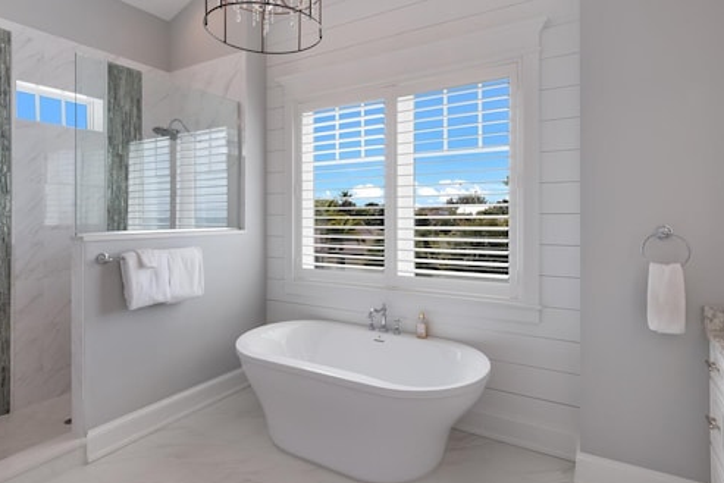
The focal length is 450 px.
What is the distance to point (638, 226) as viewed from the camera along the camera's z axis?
195cm

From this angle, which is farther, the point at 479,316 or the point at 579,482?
the point at 479,316

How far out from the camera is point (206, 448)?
2486 millimetres

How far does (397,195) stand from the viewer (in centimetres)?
287

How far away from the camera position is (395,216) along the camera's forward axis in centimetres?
289

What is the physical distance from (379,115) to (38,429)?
2817mm

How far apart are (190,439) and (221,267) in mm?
1099

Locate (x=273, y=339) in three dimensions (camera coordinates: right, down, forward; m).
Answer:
(-0.55, 0.61, 2.81)

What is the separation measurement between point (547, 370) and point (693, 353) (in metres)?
0.71

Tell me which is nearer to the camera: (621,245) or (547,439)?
(621,245)

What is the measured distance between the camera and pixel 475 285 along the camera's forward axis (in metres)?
2.64

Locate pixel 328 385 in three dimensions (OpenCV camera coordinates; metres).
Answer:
(-0.16, 0.68, 2.14)

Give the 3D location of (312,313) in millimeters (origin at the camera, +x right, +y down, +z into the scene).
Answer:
(-366, 524, 3304)

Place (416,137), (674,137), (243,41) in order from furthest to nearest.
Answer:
(243,41) → (416,137) → (674,137)

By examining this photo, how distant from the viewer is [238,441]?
2562 millimetres

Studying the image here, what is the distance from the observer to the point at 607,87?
1980mm

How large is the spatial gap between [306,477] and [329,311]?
1.20 metres

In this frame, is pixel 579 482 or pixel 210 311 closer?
pixel 579 482

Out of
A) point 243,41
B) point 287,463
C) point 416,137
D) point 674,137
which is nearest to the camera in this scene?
point 674,137

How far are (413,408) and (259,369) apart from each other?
0.85 metres

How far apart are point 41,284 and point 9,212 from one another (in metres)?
0.51

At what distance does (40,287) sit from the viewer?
9.82 feet

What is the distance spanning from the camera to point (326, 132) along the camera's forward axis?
3193 millimetres
